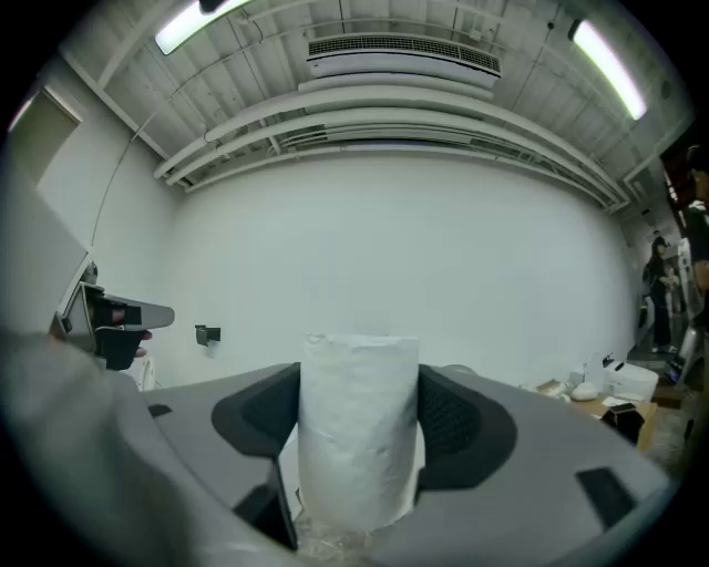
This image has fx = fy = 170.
the surface at (311,330) depth value (mm) = 940
viewer distance to the surface at (492,227) (mm) = 984
the surface at (497,193) to the surface at (280,155) straight line (mm) = 1879
sensor-to-surface at (325,214) distance (mm) = 1109
depth at the surface at (497,193) (mm) = 1043
estimated depth of the surface at (276,224) (mm) = 1136
the surface at (280,155) depth (from camera) (mm) = 1184
depth reading for the surface at (360,195) (mm) = 1121
